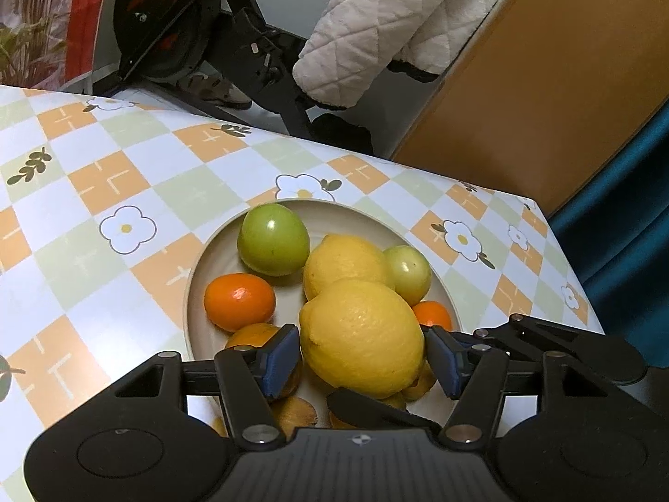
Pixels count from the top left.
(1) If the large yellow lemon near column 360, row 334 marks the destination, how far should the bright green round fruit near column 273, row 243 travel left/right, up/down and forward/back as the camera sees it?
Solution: Right 5.3cm, then down 3.9cm, then back 6.3cm
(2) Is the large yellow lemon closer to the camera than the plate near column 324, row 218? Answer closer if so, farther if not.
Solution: Closer
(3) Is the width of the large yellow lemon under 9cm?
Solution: Yep
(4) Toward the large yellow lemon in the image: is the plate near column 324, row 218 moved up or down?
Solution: Down
